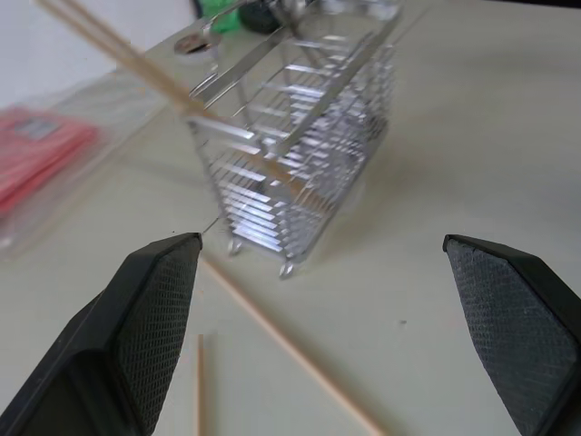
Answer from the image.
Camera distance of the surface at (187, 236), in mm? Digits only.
93
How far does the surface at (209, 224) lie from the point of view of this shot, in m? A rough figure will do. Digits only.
0.35
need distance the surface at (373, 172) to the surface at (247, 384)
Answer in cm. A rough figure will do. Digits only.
23
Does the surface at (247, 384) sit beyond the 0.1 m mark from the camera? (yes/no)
yes
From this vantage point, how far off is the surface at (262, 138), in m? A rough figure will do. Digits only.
0.20
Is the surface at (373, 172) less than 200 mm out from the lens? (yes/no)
no
